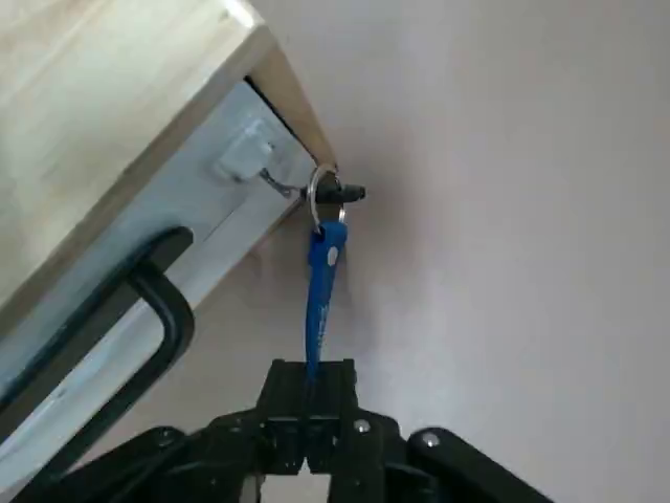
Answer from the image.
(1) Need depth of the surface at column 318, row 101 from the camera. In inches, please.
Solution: About 11.7 inches.
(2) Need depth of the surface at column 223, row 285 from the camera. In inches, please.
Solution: About 12.2 inches.
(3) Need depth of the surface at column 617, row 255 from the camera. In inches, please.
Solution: About 11.2 inches.
